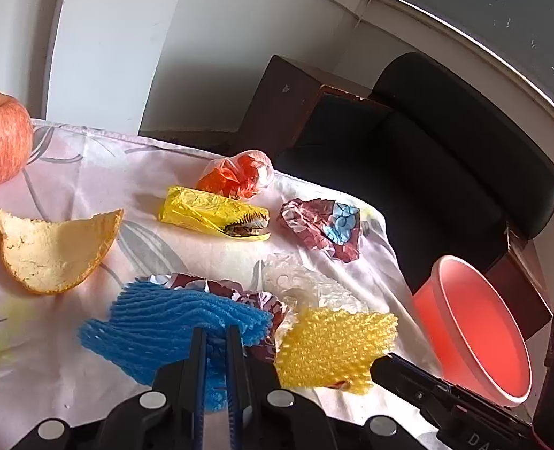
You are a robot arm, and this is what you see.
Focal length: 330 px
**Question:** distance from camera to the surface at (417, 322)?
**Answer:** About 12.3 inches.

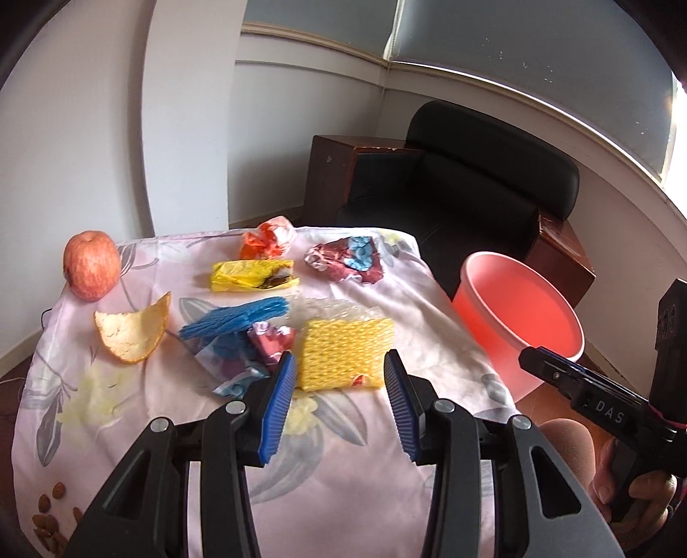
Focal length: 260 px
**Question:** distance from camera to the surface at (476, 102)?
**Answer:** About 35.4 inches.

